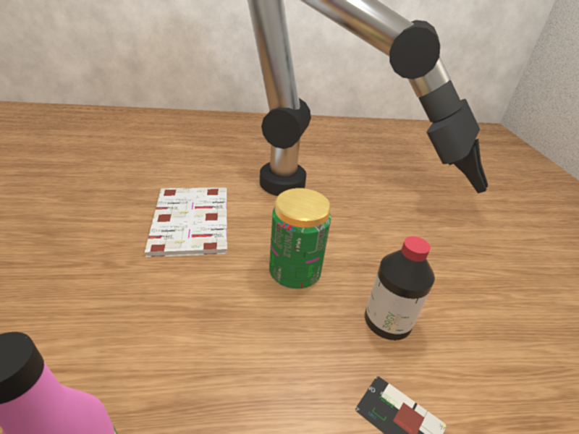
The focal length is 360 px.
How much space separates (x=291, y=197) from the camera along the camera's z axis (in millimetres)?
489

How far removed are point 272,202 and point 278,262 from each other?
0.221m

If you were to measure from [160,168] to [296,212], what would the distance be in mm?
441

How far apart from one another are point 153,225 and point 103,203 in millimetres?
134

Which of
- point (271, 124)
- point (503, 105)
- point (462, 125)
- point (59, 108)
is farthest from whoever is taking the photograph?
point (503, 105)

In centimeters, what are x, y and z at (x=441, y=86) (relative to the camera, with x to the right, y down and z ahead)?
(24.3, -20.9, 56.8)

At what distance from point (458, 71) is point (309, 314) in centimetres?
92.9

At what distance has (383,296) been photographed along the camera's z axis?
0.440m

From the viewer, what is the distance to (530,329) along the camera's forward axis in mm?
504

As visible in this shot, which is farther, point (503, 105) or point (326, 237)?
point (503, 105)

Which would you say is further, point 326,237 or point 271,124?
point 271,124

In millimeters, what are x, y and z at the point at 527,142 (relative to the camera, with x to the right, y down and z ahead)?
(704, -221, 1051)

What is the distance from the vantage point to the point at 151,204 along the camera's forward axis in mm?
672

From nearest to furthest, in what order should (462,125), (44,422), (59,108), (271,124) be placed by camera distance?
(44,422) < (462,125) < (271,124) < (59,108)

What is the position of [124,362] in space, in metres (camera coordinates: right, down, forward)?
(-0.195, 0.171, 0.420)

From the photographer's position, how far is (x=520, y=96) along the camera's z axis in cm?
108.4

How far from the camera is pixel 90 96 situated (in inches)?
40.07

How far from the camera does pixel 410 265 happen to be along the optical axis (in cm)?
41.4

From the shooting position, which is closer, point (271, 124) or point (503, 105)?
point (271, 124)

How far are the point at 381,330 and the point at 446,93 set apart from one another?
0.385m

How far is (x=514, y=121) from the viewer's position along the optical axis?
43.57 inches

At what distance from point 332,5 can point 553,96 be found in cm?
77.8

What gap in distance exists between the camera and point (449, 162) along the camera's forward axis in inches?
22.85
